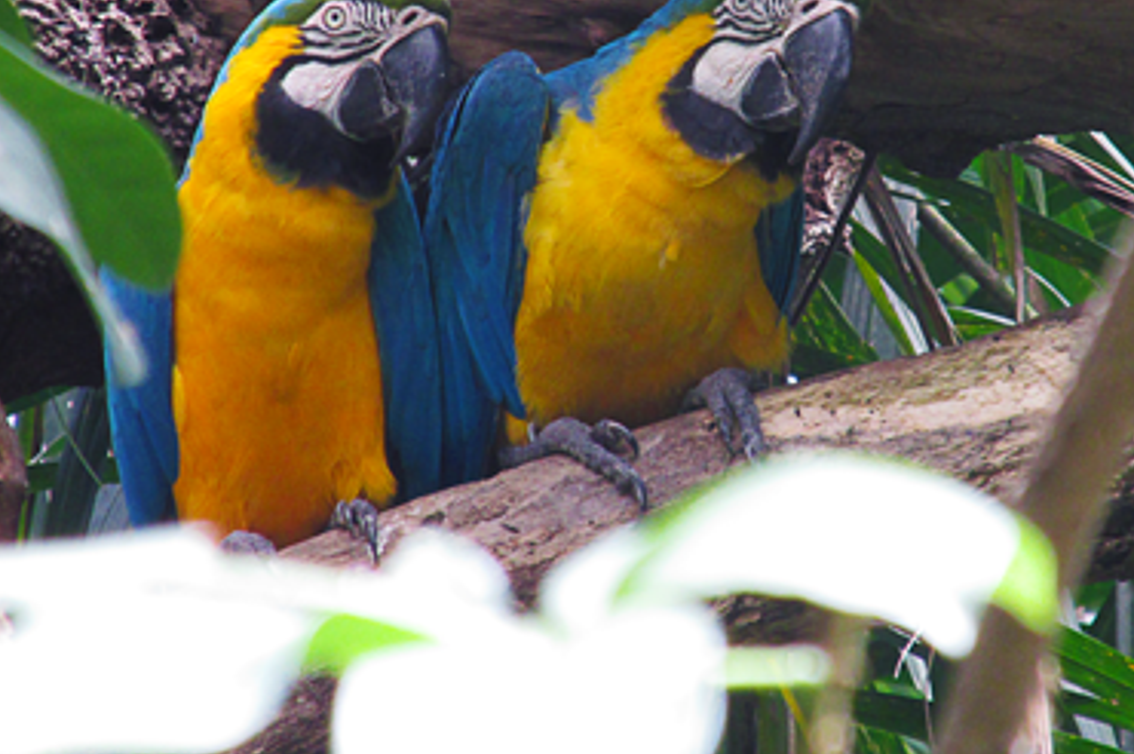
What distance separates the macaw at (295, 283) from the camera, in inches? Maybe 61.8 in.
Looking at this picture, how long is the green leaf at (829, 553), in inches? It's about 4.9 in long.
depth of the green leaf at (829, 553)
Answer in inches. About 24.4 in.
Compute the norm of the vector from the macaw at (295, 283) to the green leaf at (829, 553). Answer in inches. roughly 39.6 in
